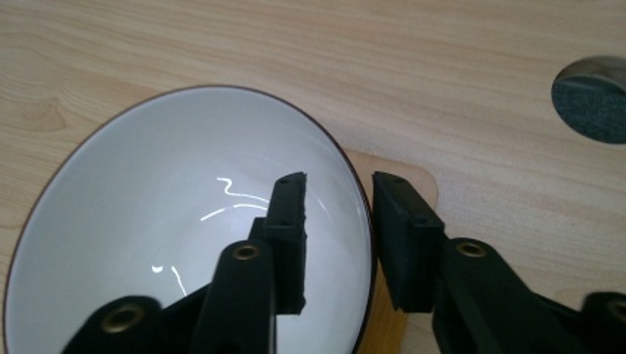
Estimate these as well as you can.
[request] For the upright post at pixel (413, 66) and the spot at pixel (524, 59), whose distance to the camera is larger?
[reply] No upright post in view
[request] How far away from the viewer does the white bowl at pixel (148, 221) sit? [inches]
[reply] 5.6
